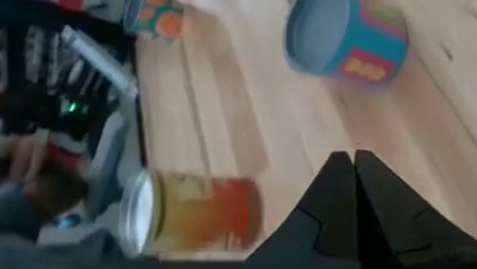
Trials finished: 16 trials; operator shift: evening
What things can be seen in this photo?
Cans, a table, a black gripper and a blurry cluttered area
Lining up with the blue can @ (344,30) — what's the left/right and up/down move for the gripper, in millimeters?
15 to the right, 0 up
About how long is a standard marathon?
About 42 kilometres
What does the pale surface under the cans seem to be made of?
Light wood
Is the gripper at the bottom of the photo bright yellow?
No, the gripper is black.
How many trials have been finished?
16 trials have been finished.
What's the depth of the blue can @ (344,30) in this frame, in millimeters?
268
